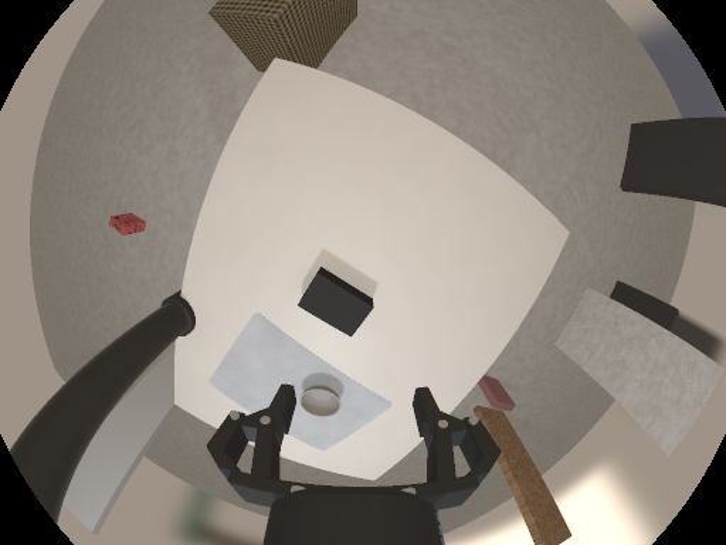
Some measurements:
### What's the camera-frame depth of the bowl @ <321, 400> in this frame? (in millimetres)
I'd estimate 481 millimetres.

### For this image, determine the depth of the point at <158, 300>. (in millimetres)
Approximately 1347 millimetres.

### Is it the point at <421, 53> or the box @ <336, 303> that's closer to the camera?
Looks like the box @ <336, 303>.

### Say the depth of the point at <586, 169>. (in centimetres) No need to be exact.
I'd estimate 115 centimetres.

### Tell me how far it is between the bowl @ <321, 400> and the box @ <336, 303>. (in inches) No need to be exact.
Straight line: 10 inches.

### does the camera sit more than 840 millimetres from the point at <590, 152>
Yes.

